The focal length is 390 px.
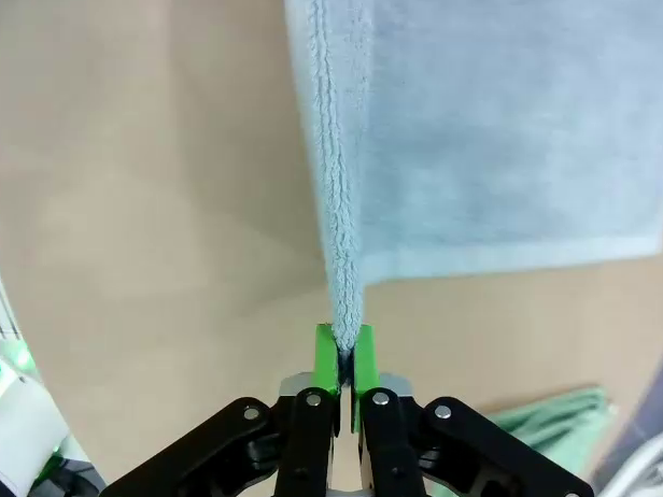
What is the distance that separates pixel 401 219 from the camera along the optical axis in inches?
8.27

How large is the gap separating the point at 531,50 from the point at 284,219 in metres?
0.166

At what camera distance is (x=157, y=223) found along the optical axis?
199mm

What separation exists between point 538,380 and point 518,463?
0.787 ft

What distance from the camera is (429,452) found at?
0.099 metres

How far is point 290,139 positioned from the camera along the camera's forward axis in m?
0.187

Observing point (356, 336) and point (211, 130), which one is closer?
point (356, 336)

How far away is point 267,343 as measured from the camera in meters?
0.237

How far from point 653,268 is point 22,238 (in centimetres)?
47.0

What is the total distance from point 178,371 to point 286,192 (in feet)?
0.477

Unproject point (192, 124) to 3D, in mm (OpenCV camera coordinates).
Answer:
(-69, -62, 179)

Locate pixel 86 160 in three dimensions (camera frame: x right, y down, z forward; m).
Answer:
(-0.133, -0.049, 0.180)

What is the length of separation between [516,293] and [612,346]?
0.147 metres

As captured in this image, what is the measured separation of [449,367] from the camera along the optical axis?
259 mm

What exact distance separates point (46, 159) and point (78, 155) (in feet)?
0.076

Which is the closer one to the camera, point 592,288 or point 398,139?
point 398,139

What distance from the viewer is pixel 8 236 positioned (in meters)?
0.191

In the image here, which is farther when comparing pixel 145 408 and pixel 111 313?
pixel 145 408

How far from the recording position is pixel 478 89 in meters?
0.183

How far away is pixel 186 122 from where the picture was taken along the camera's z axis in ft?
0.586

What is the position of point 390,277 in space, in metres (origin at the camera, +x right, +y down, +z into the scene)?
(0.034, 0.016, 0.224)

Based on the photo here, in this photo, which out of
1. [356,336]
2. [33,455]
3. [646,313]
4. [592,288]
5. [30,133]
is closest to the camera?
[356,336]

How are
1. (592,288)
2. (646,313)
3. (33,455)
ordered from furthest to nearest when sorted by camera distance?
(33,455) → (646,313) → (592,288)
